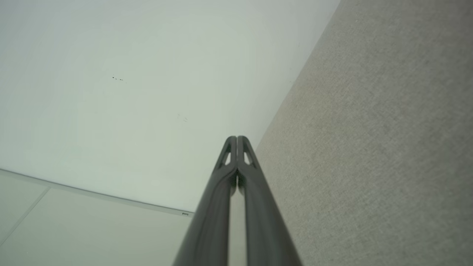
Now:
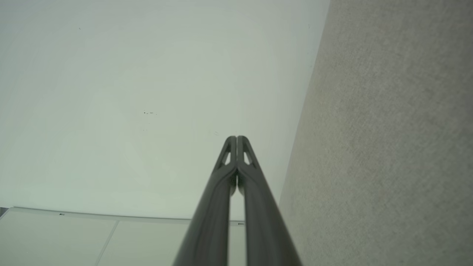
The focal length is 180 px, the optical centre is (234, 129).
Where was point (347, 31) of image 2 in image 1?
[333, 61]
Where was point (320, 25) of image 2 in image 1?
[308, 47]
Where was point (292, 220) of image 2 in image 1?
[239, 217]
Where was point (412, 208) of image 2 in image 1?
[351, 217]
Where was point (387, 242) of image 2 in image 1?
[324, 243]
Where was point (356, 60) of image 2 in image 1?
[335, 87]
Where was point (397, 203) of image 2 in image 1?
[339, 212]
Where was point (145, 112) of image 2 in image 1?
[111, 75]
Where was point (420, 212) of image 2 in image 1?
[356, 221]
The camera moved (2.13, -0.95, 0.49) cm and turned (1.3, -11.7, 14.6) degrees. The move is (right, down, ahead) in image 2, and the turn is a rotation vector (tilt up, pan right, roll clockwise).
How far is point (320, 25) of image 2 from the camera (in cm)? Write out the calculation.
In image 1: (308, 47)
Lens distortion: small
With the camera's turn undone = (308, 47) rotated by (-1.3, 11.7, -14.6) degrees = (328, 22)
Parallax in x = 328 - 320 = 8 px, too small to triangulate
Depth ≈ 47.7 cm
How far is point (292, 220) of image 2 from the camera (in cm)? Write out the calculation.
In image 1: (239, 217)
Lens distortion: small
With the camera's turn undone = (239, 217) rotated by (-1.3, 11.7, -14.6) degrees = (300, 217)
Parallax in x = 300 - 292 = 8 px, too small to triangulate
Depth ≈ 45.0 cm
